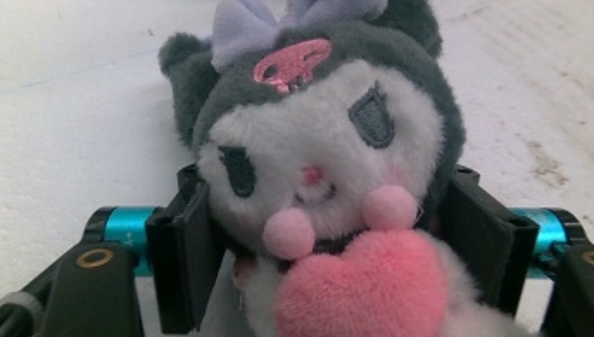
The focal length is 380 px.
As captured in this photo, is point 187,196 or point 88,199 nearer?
point 187,196

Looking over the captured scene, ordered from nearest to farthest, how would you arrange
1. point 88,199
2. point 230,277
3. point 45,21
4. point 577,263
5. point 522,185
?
point 577,263, point 230,277, point 88,199, point 522,185, point 45,21

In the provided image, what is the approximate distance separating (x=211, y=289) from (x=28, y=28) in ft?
0.478

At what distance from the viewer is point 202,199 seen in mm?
82

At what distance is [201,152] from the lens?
0.282ft

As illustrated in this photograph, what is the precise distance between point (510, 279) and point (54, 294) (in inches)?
3.20

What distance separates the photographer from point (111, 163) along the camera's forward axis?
125mm

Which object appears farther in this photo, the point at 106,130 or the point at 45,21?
the point at 45,21

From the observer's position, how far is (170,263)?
0.073 meters

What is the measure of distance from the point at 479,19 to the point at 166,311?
20.6 centimetres

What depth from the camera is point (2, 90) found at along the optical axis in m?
0.137

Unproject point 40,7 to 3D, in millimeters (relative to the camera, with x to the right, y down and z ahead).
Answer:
(-113, -71, 165)

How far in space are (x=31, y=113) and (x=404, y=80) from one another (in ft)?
0.422

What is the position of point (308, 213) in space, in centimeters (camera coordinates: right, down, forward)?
(0.2, 0.9, 7.7)

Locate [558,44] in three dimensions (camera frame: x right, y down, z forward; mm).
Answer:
(135, -64, 198)

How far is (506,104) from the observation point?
0.543ft

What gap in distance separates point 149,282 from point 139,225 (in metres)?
0.022

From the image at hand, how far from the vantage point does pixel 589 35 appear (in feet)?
0.674

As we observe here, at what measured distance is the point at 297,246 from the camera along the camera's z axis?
0.243ft

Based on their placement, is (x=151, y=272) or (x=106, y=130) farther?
(x=106, y=130)

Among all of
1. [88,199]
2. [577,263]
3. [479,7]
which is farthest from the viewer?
[479,7]

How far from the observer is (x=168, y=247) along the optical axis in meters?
0.072
